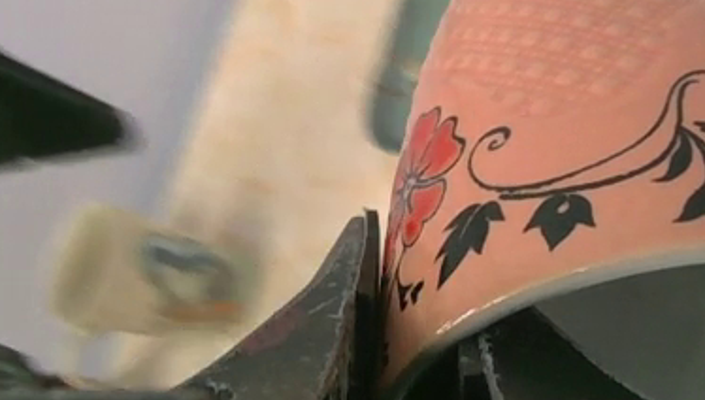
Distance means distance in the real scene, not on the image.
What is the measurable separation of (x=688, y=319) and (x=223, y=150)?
0.68 meters

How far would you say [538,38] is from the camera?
0.412ft

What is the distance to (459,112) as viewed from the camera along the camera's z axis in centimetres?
12.6

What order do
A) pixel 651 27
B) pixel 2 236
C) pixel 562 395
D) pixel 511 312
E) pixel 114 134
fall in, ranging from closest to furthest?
1. pixel 562 395
2. pixel 511 312
3. pixel 651 27
4. pixel 114 134
5. pixel 2 236

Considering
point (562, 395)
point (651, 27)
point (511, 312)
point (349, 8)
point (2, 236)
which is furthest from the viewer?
point (2, 236)

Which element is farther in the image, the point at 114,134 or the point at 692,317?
the point at 114,134

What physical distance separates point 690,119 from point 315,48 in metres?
0.64

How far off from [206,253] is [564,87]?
1.874 feet

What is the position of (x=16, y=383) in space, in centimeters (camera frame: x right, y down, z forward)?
(-7.7, 4.2, 20.3)

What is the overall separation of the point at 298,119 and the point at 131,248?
18.5cm

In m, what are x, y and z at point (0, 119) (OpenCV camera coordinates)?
(-0.110, -0.026, 0.269)

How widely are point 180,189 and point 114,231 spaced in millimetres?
232

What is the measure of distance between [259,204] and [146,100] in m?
0.23

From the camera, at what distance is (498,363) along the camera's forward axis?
3.31 inches

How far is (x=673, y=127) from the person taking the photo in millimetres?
102

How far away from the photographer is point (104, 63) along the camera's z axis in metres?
0.85

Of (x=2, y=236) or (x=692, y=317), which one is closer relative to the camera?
(x=692, y=317)

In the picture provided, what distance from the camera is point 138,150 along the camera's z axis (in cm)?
88.8

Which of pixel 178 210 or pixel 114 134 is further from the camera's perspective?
pixel 178 210

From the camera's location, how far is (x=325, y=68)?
2.330ft

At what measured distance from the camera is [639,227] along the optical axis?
92 mm

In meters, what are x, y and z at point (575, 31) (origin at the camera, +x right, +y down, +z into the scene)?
(0.035, -0.026, 0.123)

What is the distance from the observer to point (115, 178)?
0.88m
